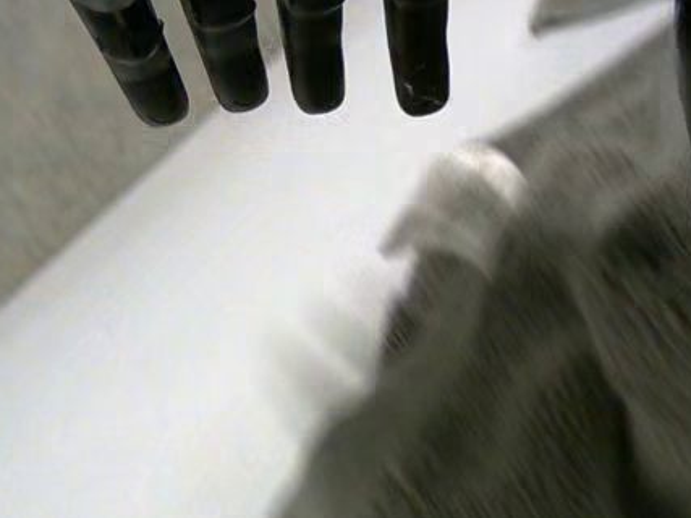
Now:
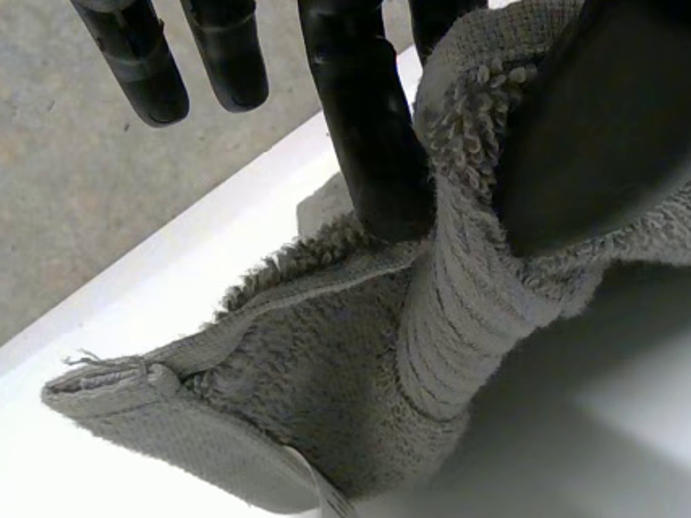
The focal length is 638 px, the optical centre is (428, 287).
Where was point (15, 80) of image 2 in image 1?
out of view
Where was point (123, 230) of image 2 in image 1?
[74, 211]
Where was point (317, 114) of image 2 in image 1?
hidden
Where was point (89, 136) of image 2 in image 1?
[25, 117]
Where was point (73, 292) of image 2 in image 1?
[31, 278]
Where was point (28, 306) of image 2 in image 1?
out of view
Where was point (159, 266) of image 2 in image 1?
[116, 246]
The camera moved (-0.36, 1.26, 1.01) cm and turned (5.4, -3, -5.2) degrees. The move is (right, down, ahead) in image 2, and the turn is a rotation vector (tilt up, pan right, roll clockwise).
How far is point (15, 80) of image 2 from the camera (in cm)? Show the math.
Same point in image 1: out of view, so can't triangulate
Estimated depth ≈ 58.1 cm
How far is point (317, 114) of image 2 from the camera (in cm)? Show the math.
Same point in image 1: hidden, so can't triangulate
Estimated depth ≈ 71.5 cm
